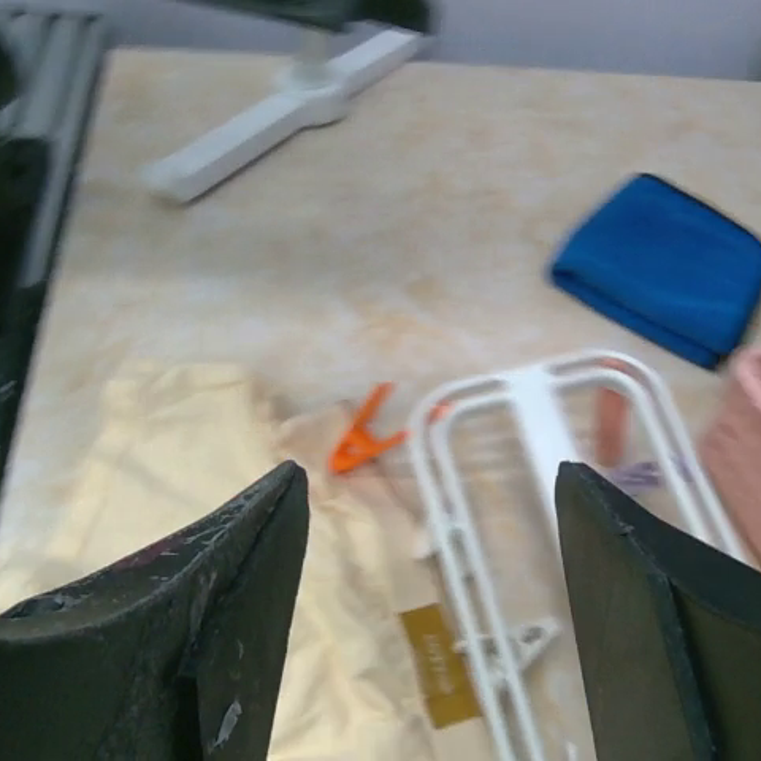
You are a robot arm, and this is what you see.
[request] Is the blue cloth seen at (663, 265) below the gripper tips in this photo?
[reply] no
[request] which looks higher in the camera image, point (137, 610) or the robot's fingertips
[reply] the robot's fingertips
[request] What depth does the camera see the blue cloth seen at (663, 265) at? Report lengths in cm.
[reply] 51.4 centimeters
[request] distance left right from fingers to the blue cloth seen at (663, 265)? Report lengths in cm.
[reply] right 16.1 centimeters
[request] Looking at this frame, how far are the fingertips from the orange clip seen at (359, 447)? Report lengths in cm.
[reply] 24.1 centimeters
